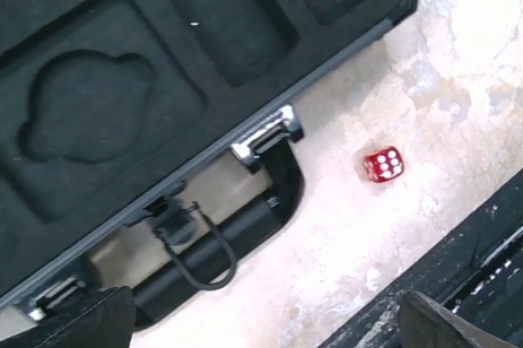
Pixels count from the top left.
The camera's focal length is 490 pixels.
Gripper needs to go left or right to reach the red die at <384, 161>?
right
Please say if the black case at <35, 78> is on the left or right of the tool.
left
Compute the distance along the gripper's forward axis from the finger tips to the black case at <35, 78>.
0.112 metres
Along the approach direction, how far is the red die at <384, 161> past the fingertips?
0.131 metres
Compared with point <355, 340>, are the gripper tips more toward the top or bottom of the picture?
top
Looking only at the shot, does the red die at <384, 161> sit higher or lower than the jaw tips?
higher
